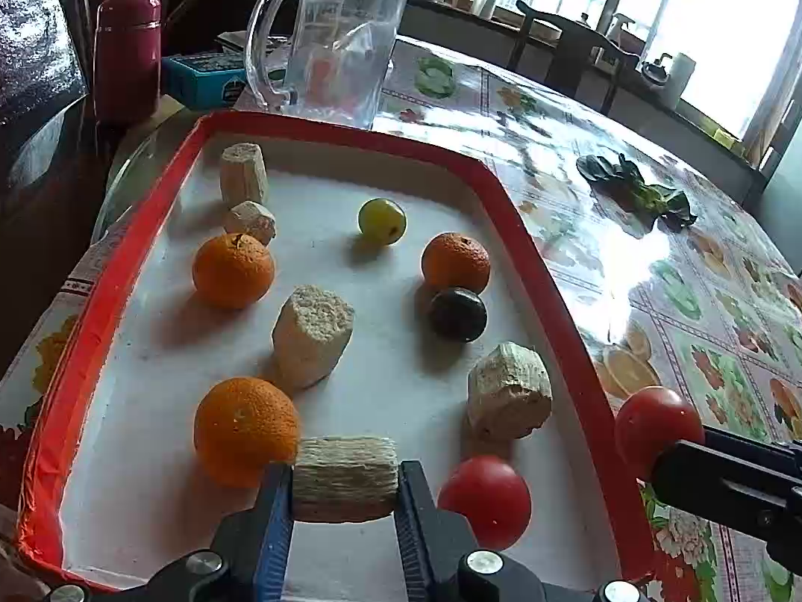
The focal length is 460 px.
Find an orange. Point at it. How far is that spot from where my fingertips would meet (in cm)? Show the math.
Where the fingertips would meet: at (341, 476), depth ≈ 13.1 cm
Orange: at (246, 424), depth ≈ 12.8 cm
Ahead = object depth − fingertip depth = 12.8 − 13.1 = -0.3 cm
Right of the fingertips ≈ -2.7 cm
Down from the fingertips ≈ -1.5 cm
Total distance = √(ahead² + right² + down²) = √((-0.3)² + (-2.7)² + (-1.5)²) = 3.1 cm
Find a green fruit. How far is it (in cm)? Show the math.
Pixel: (383, 222)
Opposite edges: (358, 221), (406, 221)
Size in the image = 406 − 358 = 48 px
Physical size ≈ 2.5 cm
Depth = focal length × physical size ÷ size in the image = 460 × 2.5 ÷ 48 = 24.0 cm
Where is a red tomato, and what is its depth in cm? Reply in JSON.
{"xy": [483, 488], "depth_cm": 13.4}
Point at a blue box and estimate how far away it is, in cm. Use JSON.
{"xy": [209, 80], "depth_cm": 33.1}
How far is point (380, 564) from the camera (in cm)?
13.5
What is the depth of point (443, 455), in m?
0.167
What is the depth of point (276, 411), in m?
0.132
